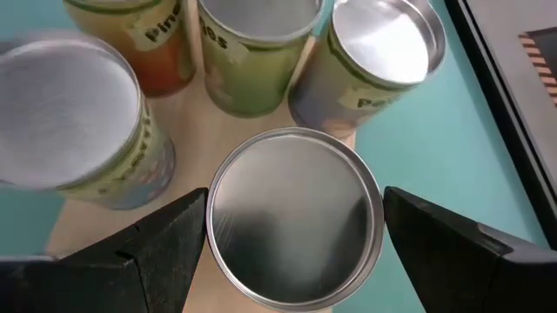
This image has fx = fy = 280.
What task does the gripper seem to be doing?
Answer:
Picking up or placing a can
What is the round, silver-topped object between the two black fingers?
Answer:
A can
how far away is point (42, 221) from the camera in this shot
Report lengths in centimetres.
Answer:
The camera is 21.6 cm from point (42, 221).
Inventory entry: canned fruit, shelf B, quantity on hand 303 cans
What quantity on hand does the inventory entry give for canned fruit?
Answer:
The entry gives 303 cans on hand.
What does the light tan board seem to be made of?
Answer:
Wood
